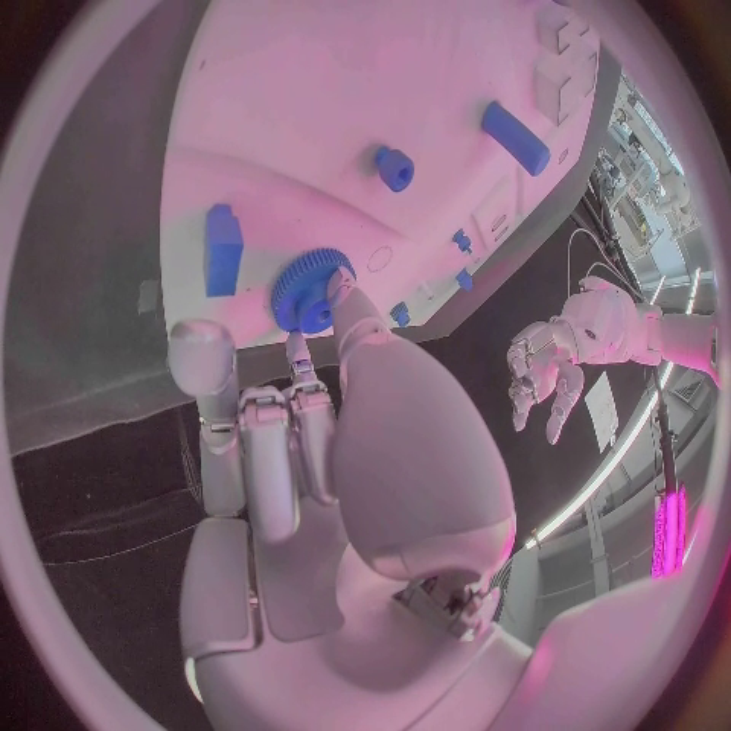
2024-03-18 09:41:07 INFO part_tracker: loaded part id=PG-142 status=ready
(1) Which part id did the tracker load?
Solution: PG-142
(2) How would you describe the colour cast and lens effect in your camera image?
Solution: The image has a strong pink tint and a curved, fisheye-like distortion.
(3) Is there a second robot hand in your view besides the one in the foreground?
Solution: Yes, on the right.
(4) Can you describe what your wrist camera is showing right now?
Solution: A jointed robot hand reaches toward a pale work surface, with its fingertips at a blue toothed wheel. Several other blue parts of different shapes are spread over the surface. Another robot hand is visible on the right, with bright strip lights and equipment in the background.
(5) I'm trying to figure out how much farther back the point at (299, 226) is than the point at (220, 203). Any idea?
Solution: 3.3 centimeters
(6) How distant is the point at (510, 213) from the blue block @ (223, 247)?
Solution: 30.0 centimeters
